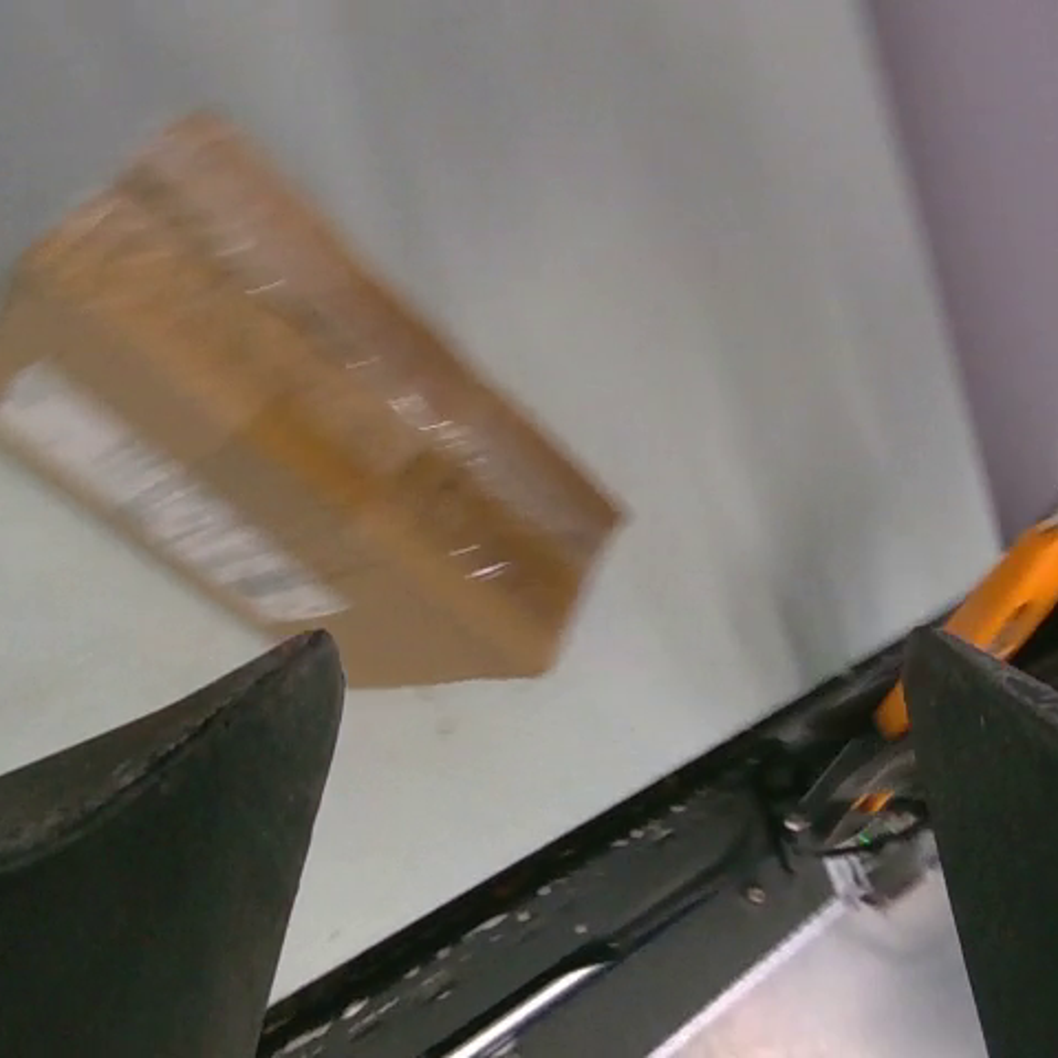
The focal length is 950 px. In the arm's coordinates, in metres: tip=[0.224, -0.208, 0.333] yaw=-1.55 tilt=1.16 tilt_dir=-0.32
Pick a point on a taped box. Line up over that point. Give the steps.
Taped box: at (212, 375)
Spot straight below the gripper: (163, 668)
Offset right in the image ≈ -0.028 m (measured in the arm's xy plane; from this camera angle, the point appears right of the landing spot)
Offset up in the image ≈ 0.080 m
Image right, in the arm's axes = (cos(yaw), sin(yaw)) = (cos(-1.55), sin(-1.55)) = (0.021, -1.000)
Image up, in the arm's axes = (-sin(yaw), cos(yaw)) = (1.000, 0.021)
Move = offset right × image right + offset up × image up = -0.028 × (0.021, -1.000) + 0.080 × (1.000, 0.021) = (0.079, 0.030) m
New position = tip + move = (0.224, -0.208) + (0.079, 0.030) = (0.303, -0.178) m
Length of the move = √(0.079² + 0.030²) = 0.085 m
Lined up before moving (within 0.02 m)? 0.085 ≥ 0.02, so no
